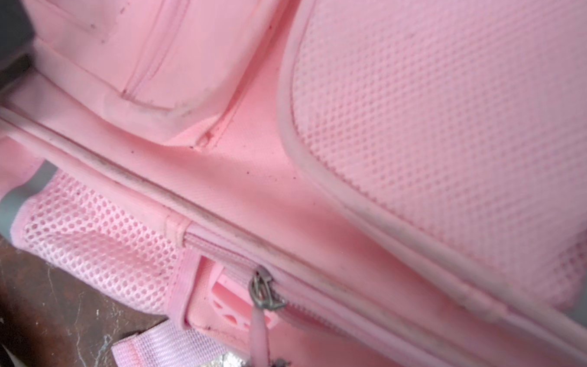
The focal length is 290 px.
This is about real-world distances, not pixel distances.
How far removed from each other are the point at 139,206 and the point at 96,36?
0.065 meters

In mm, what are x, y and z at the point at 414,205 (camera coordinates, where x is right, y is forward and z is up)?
(29, 74, -5)

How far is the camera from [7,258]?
0.157 m

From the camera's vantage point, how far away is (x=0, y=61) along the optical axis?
72mm

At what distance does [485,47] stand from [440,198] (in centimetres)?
3.6

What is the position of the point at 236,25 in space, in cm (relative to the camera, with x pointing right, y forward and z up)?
(-1.8, 9.2, 4.5)

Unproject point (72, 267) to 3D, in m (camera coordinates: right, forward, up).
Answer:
(-0.079, 0.094, -0.028)

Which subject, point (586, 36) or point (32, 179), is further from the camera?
point (32, 179)

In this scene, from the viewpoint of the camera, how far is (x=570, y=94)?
0.247 ft

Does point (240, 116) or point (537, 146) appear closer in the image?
point (537, 146)

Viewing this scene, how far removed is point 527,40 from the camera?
79 millimetres

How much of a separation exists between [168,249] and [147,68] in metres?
0.059

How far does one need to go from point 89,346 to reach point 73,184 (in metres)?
0.104

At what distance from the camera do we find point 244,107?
3.74 inches

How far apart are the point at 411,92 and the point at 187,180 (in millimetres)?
66

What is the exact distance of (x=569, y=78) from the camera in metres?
0.076

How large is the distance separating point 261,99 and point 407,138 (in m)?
0.044

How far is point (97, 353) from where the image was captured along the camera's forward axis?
0.145 meters

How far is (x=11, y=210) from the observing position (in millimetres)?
93

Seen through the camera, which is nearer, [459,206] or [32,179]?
[459,206]

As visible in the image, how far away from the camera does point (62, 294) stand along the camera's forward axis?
0.150 m
